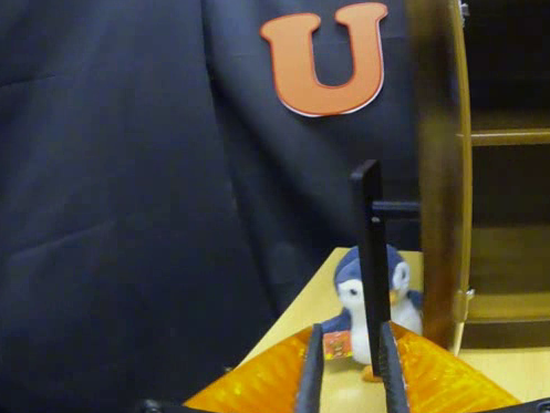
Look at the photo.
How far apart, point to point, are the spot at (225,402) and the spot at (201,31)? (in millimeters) 874 mm
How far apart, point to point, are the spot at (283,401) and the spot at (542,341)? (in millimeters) 501 mm
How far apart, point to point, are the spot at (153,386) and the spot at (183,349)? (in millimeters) 141 mm
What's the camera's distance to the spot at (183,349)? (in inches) 31 in
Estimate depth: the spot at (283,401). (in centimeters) 9 cm
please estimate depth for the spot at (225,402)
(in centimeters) 9 cm
